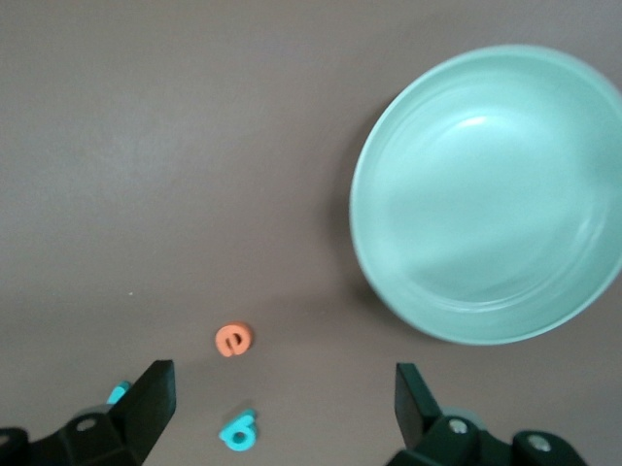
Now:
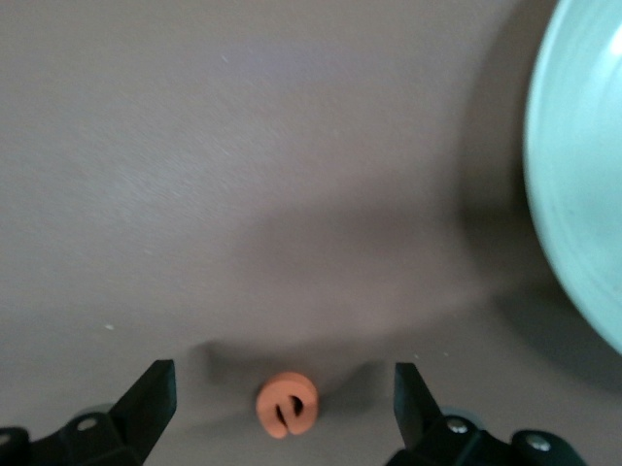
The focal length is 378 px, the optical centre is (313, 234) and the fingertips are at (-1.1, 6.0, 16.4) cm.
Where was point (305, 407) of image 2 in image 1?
[243, 339]
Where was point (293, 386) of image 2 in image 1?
[236, 328]
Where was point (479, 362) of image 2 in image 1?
[341, 318]
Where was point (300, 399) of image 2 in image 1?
[240, 335]
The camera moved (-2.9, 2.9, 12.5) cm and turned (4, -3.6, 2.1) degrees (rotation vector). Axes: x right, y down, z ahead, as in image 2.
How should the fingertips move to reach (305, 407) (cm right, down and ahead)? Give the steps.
In image 1: (243, 339)
Lens distortion: small
With the camera's turn undone = (243, 339) rotated by (-4, 3.6, -2.1) degrees = (270, 369)
Shift in y = 369 - 407 = -38 px
Pixels from centre = 369 - 234 = 135 px
Depth = (focal length * move down - pixels from centre * move ahead) / shift = (378 * 2.9 - 135 * 12.5) / (-38) = (1096.2 - 1687.5) / (-38) = -591.3 / (-38) = 15.6 cm
Right of the camera = (x - centre x) * depth / focal length = (305 - 313) * 15.6 / 378 = -0.3 cm
Down from the camera = (y - centre y) * depth / focal length = (407 - 234) * 15.6 / 378 = 7.1 cm
Offset = (right, down, depth) - fingertips = (-0.3, 7.1, 15.6) - (-1.1, 6.0, 16.4) = (0.8, 1.1, -0.8) cm
Would closing now pinch that exact spot? maybe
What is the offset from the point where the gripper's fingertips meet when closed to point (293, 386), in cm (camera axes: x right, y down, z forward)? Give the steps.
In image 1: (236, 328)
Lens distortion: small
With the camera's turn undone = (236, 328) rotated by (-4, 3.6, -2.1) degrees = (263, 358)
Shift in x = 263 - 293 = -30 px
Pixels from centre = 263 - 313 = -50 px
Depth = (focal length * move right - pixels from centre * move ahead) / shift = (378 * (-2.9) - (-50) * 12.5) / (-30) = (-1096.2 - (-625)) / (-30) = -471.2 / (-30) = 15.7 cm
Right of the camera = (x - centre x) * depth / focal length = (293 - 313) * 15.7 / 378 = -0.8 cm
Down from the camera = (y - centre y) * depth / focal length = (386 - 234) * 15.7 / 378 = 6.3 cm
Offset = (right, down, depth) - fingertips = (-0.8, 6.3, 15.7) - (-1.1, 6.0, 16.4) = (0.3, 0.3, -0.7) cm
Would closing now pinch that exact spot? yes
